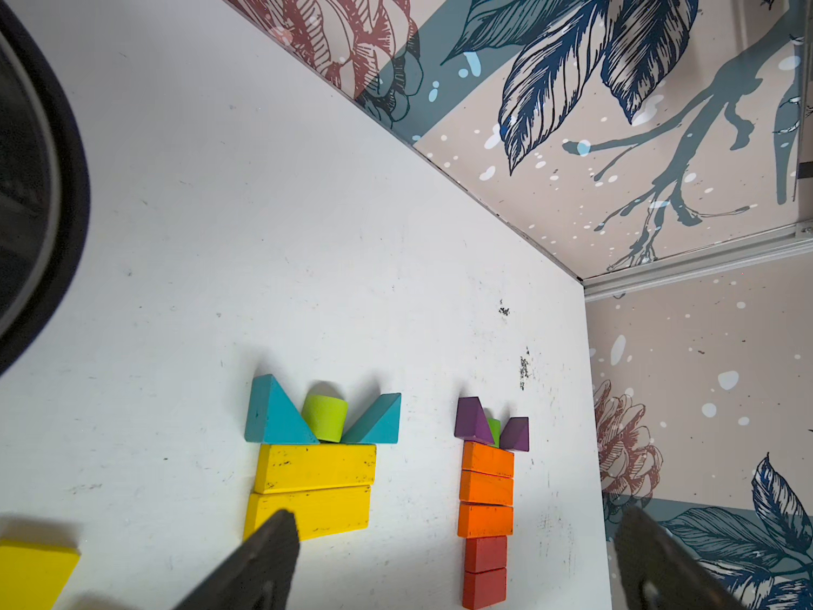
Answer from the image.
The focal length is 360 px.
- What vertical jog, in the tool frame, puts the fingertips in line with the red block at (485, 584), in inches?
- It's 12.8 in down in the gripper's frame.
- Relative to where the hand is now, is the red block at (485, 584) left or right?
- Right, that's it.
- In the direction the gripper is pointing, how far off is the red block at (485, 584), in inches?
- Close to 6.4 in.
